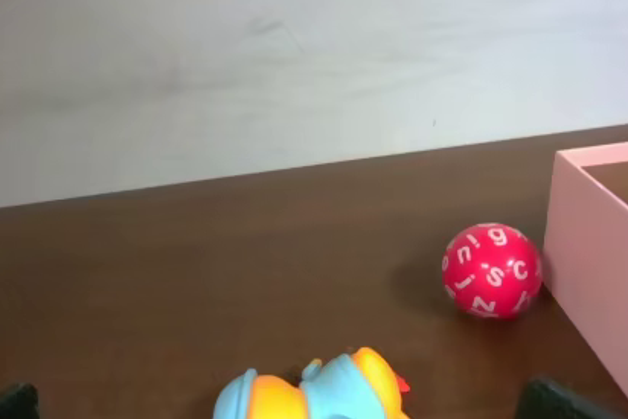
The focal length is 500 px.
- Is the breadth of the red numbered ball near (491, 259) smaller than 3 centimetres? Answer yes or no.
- No.
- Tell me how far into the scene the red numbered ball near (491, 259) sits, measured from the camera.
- Maybe 31.8 centimetres.
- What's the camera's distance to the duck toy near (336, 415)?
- Roughly 24.9 centimetres.
